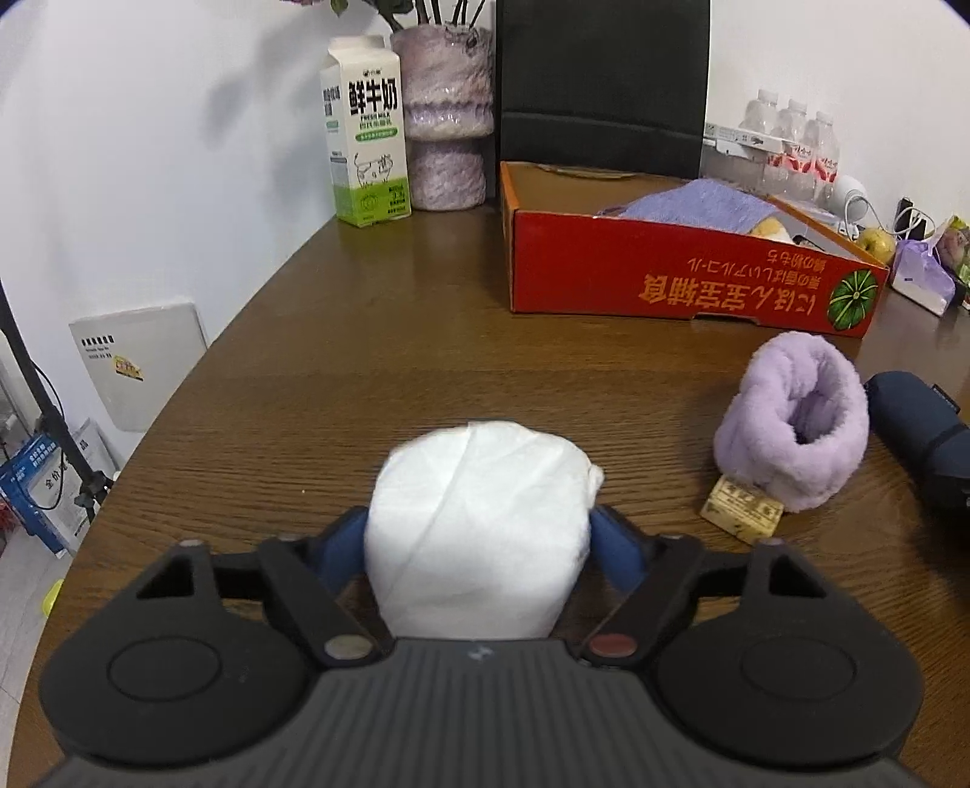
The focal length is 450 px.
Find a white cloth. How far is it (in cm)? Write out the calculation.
Location: (476, 537)
Edge pixels: (366, 525), (588, 534)
Span in pixels = sqrt((588 - 366)^2 + (534 - 525)^2) = 222 px
Real span: about 6.8 cm
Depth = focal length * real span / span in pixels = 450 * 6.8 / 222 = 13.8 cm
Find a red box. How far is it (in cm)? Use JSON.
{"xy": [574, 261], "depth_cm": 27.3}
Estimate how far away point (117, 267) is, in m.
0.660
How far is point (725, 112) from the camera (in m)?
0.513
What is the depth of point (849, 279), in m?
0.262
